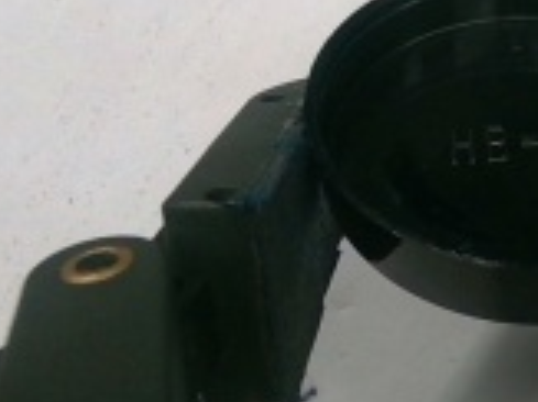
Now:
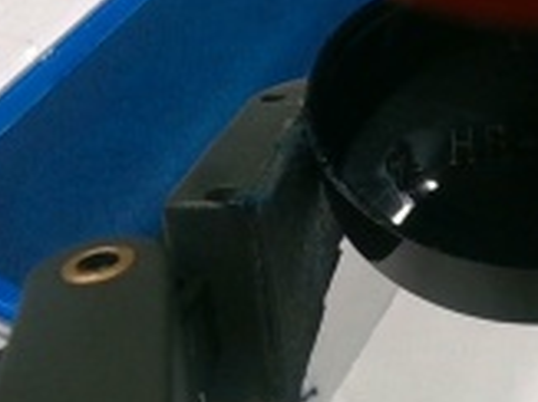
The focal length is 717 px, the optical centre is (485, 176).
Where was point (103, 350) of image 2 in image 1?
on the gripper
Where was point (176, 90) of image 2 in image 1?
out of view
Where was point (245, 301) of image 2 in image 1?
on the gripper
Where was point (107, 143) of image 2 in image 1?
out of view
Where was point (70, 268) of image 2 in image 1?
on the gripper
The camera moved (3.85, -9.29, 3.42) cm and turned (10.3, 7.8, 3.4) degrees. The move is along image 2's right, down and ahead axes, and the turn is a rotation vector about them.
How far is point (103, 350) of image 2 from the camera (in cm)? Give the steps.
Same point in image 1: it moves with the camera, so can't triangulate
Depth by eye: about 5.6 cm
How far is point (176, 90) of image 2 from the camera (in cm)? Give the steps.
Same point in image 1: out of view, so can't triangulate
Depth by eye: about 19.8 cm
